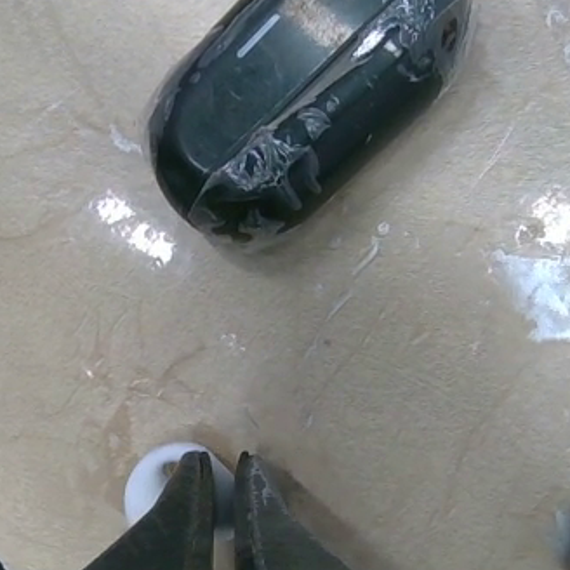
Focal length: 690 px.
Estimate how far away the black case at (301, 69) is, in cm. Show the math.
Physical size ~ 3.6 cm
Opposite edges: (238, 2), (371, 144)
Size in the image = sqrt((371 - 238)**2 + (144 - 2)**2) = 195 px
Depth = focal length * physical size / size in the image = 690 * 3.6 / 195 = 12.7 cm
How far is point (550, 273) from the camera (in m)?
0.131
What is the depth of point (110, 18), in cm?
15.5
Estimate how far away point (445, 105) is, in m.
0.134
